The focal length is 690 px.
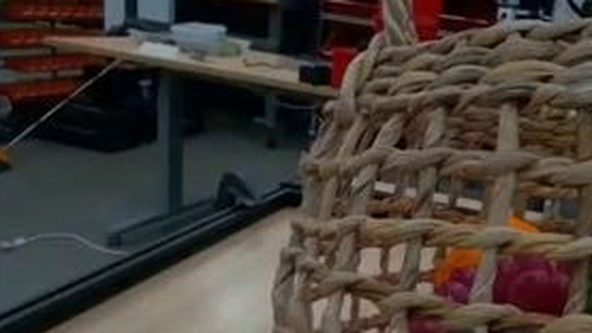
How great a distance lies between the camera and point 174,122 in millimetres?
3268

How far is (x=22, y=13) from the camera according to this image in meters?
4.55

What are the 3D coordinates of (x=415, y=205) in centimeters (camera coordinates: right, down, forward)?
(3.7, 1.2, 21.3)

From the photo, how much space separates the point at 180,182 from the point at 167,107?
1.272ft

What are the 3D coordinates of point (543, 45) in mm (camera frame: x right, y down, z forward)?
(74, -37, 203)

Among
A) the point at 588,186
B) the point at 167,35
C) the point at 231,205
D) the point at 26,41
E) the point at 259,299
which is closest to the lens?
the point at 588,186

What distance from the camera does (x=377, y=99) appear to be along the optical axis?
253 millimetres

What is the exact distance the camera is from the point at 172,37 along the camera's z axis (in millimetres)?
3084

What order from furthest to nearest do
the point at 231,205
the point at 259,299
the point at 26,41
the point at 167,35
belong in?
the point at 26,41 > the point at 167,35 > the point at 231,205 > the point at 259,299

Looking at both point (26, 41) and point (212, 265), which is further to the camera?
point (26, 41)

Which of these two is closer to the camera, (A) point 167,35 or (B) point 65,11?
(A) point 167,35

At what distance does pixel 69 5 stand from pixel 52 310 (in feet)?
15.18

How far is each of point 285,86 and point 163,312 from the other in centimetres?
196.9

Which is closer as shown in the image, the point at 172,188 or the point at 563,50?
the point at 563,50

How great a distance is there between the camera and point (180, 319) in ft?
1.82

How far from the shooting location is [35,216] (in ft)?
11.06

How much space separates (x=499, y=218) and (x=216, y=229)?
1.855ft

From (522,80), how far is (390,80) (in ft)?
0.22

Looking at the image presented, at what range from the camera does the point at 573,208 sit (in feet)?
0.61

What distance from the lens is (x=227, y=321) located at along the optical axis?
55.4 cm

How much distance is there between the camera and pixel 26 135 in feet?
14.71

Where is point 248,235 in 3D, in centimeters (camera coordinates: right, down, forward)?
(-4.7, 7.4, 74.8)

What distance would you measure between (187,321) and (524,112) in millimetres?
409
